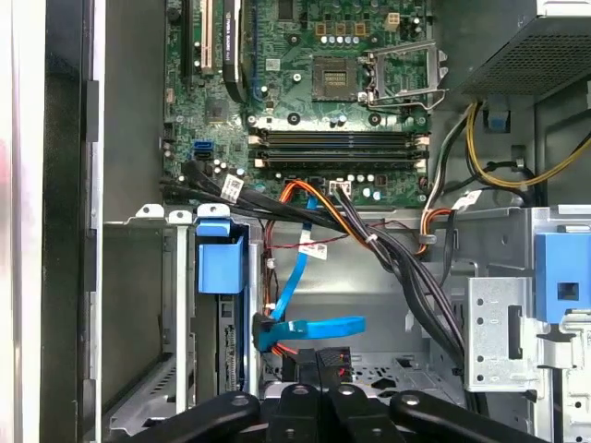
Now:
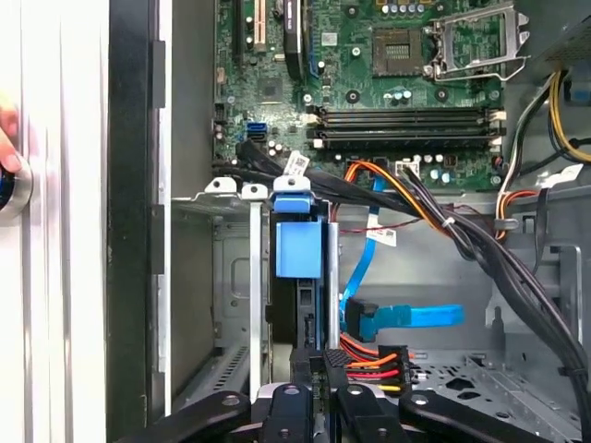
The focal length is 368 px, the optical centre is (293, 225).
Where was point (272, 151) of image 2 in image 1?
[218, 169]
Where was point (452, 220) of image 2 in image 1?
[375, 236]
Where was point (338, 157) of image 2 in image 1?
[278, 175]
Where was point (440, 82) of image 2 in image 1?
[374, 108]
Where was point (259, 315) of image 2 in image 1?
[184, 326]
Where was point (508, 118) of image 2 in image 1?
[433, 142]
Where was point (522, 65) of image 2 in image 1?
[442, 96]
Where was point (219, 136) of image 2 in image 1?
[167, 153]
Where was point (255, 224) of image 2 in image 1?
[181, 246]
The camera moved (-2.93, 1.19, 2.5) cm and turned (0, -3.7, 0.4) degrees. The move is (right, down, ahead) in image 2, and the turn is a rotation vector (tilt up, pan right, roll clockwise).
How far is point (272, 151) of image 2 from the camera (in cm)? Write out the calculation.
In image 1: (218, 169)
Lens distortion: small
With the camera's turn undone = (218, 169) rotated by (0, 3.7, -0.4) degrees = (242, 170)
Disparity in x = 242 − 272 = -30 px
Pixels from centre = 242 − 293 = -51 px
Depth = (focal length × move right − pixels from centre × move ahead) / disparity = (368 × (-2.93) − (-51) × 2.5) / (-30) = (-1078.24 − (-127.5)) / (-30) = -950.74 / (-30) = 31.7 cm
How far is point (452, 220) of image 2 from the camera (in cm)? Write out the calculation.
In image 1: (375, 236)
Lens distortion: small
With the camera's turn undone = (375, 236) rotated by (0, 3.7, -0.4) degrees = (400, 236)
Disparity in x = 400 − 452 = -52 px
Pixels from centre = 400 − 293 = 107 px
Depth = (focal length × move right − pixels from centre × move ahead) / disparity = (368 × (-2.93) − 107 × 2.5) / (-52) = (-1078.24 − 267.5) / (-52) = -1345.74 / (-52) = 25.9 cm
